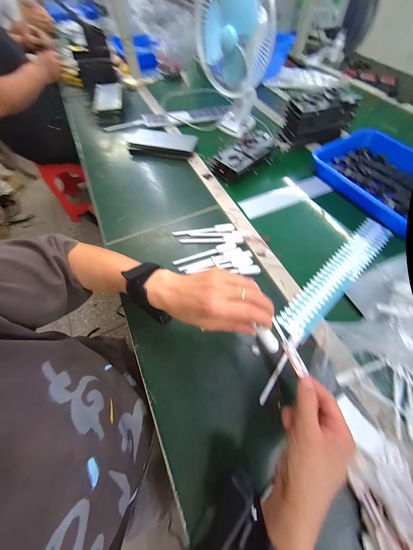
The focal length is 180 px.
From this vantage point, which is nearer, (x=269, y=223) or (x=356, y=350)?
(x=356, y=350)

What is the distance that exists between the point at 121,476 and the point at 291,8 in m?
1.860

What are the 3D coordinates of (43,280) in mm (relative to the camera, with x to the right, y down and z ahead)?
(-218, 7, 240)

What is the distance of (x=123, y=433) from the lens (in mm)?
284

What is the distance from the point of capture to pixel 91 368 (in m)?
0.285

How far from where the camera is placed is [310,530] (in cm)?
15.7

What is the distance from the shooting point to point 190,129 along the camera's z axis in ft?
2.073

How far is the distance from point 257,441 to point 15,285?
37.8 centimetres

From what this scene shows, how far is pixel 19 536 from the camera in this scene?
0.149 m

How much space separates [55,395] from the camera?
0.704ft

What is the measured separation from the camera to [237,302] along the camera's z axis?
0.199 m

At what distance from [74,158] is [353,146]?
52.44 inches

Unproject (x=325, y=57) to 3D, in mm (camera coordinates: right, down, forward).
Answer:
(599, -1092, 899)

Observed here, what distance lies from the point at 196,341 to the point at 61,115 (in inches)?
49.16

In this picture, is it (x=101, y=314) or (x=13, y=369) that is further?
(x=101, y=314)

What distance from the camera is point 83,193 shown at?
1.493 m

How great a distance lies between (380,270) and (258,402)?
378mm

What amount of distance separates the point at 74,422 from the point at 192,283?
0.215m

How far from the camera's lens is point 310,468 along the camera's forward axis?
0.180 metres

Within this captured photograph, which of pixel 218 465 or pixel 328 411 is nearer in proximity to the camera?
pixel 328 411

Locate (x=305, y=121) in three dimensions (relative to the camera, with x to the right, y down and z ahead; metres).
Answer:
(0.293, -0.453, 0.530)

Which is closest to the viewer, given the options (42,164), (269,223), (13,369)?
(13,369)

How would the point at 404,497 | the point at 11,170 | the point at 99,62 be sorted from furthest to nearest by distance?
the point at 11,170
the point at 99,62
the point at 404,497
